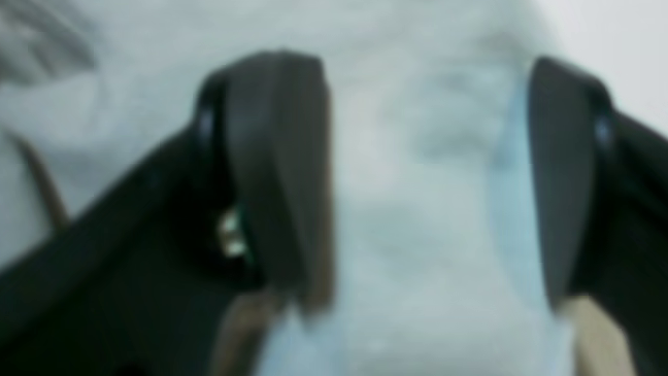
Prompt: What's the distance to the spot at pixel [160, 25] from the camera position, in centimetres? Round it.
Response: Approx. 13 cm

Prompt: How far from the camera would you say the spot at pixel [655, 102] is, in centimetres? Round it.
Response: Approx. 12 cm

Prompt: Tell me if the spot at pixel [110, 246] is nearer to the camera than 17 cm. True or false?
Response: True

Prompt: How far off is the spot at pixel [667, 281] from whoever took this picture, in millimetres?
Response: Approx. 70 mm

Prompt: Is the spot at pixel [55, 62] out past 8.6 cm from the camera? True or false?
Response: True

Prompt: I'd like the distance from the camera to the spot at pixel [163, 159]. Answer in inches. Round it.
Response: Approx. 4 in

